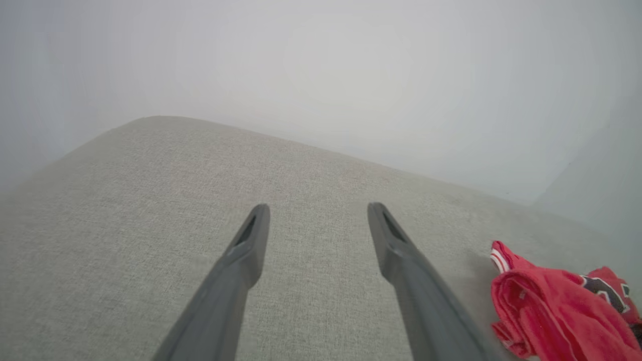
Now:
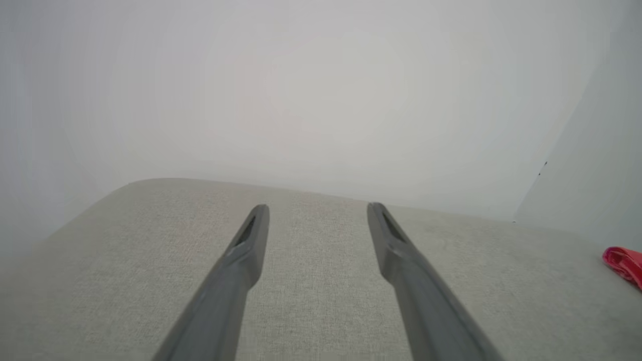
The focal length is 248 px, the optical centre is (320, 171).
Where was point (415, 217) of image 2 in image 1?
[438, 188]
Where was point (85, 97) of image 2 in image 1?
[97, 20]
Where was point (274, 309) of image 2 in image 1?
[291, 258]
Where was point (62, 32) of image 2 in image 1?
out of view
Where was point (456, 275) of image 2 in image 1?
[480, 249]
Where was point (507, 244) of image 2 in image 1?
[531, 227]
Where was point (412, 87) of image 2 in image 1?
[455, 48]
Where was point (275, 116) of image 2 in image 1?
[300, 63]
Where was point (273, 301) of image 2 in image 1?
[290, 249]
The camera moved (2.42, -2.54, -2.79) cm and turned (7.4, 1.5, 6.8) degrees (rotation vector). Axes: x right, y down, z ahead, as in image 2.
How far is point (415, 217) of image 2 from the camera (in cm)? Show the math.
Match in image 1: (438, 188)
Lens distortion: small
Without the rotation = (438, 188) rotated by (-7.4, -1.5, -6.8) degrees = (435, 206)
Disparity in x = 435 − 415 = 20 px
Pixels from centre = 435 − 320 = 115 px
Depth = (focal length × move right − pixels from centre × move ahead) / disparity = (248 × 2.42 − 115 × (-2.79)) / 20 = (600.16 − (-320.85)) / 20 = 921.01 / 20 = 46.1 cm
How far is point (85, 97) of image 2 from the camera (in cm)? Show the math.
Match in image 1: (97, 20)
Lens distortion: too large to triangulate
Estimated depth ≈ 53.6 cm
